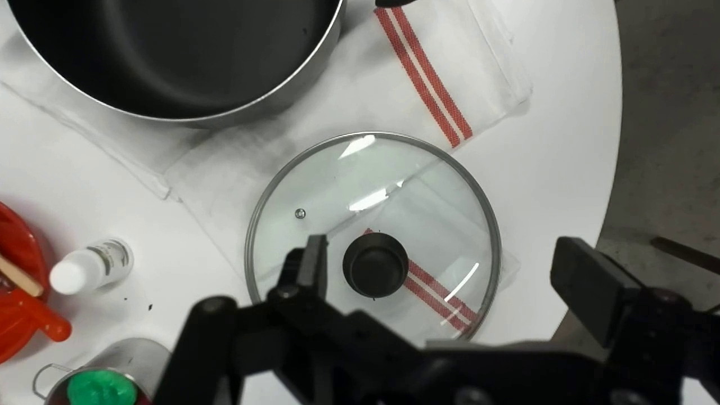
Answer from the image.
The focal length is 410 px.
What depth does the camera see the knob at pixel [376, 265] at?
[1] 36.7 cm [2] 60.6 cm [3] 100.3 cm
1
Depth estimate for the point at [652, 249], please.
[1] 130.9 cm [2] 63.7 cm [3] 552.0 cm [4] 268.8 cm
1
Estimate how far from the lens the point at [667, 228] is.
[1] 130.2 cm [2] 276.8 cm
1
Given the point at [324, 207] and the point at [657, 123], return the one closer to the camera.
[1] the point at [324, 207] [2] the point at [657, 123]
1
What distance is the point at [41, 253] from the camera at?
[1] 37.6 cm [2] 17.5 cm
1
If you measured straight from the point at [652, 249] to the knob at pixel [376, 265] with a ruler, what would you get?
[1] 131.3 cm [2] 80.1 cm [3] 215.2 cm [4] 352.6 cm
1
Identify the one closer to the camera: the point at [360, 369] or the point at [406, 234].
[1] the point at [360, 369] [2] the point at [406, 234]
1
